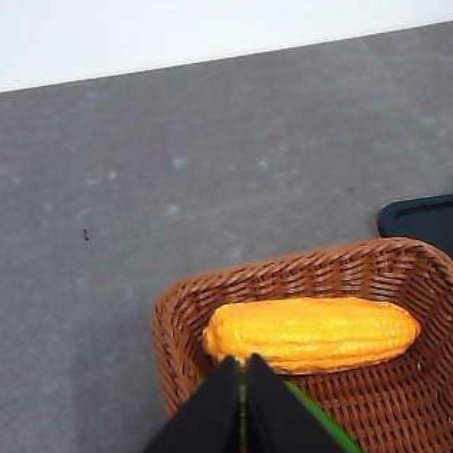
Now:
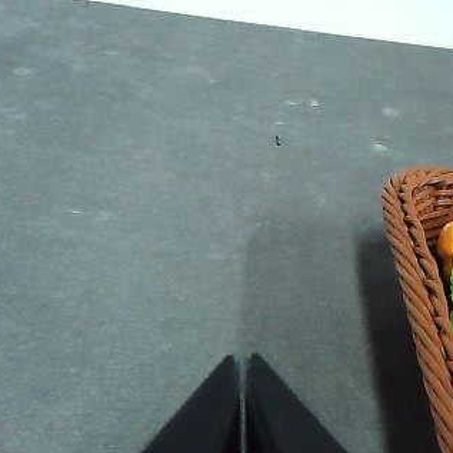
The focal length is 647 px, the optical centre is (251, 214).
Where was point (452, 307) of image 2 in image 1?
hidden
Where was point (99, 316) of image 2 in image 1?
out of view
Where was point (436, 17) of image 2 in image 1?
[206, 35]
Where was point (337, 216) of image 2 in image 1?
[144, 304]
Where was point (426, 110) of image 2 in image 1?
[210, 149]
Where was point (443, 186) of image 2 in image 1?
[200, 292]
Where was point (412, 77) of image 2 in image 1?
[196, 110]
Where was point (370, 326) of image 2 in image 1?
hidden
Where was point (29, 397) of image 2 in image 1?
out of view
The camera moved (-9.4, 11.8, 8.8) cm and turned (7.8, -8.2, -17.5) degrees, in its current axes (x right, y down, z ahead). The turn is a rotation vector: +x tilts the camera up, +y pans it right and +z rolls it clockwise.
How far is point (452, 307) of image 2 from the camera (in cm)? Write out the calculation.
Match in image 1: hidden, so can't triangulate
Estimated depth ~ 26.1 cm
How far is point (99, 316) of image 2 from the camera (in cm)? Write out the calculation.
Match in image 1: out of view, so can't triangulate
Estimated depth ~ 30.4 cm
